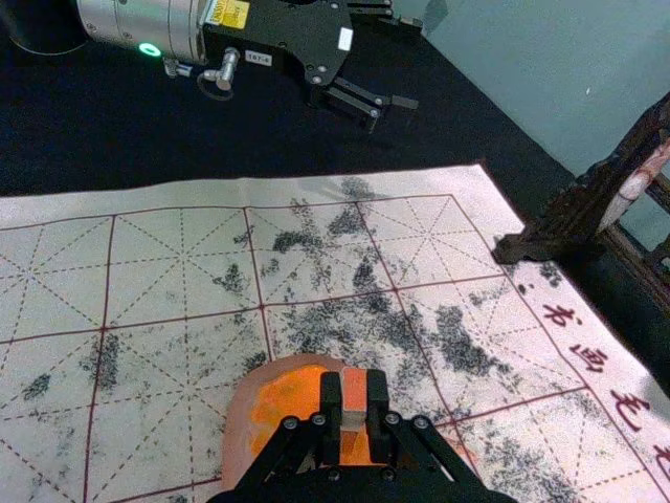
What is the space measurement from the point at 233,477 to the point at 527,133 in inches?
19.07

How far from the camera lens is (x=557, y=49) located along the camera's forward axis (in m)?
0.445

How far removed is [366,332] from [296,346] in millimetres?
48

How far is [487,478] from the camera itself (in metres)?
0.222

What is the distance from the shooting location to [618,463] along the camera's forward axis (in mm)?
235

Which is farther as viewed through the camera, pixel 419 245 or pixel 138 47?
pixel 419 245

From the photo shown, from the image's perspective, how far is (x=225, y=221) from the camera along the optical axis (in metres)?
0.329

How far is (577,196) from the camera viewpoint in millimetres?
295

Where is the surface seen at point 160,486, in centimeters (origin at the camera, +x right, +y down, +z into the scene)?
(-8.5, 11.7, 20.2)

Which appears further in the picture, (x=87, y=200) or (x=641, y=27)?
(x=641, y=27)

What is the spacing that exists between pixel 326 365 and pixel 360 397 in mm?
90

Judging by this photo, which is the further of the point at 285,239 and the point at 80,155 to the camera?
the point at 80,155

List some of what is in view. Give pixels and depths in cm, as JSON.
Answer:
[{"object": "dark cloth", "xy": [105, 137], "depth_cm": 38.3}]

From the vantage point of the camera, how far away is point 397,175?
0.403 metres

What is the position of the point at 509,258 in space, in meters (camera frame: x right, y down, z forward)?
(0.142, 0.005, 0.331)

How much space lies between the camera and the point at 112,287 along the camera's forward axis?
0.275 m

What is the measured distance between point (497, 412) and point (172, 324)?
0.688 feet

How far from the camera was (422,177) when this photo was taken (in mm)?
407
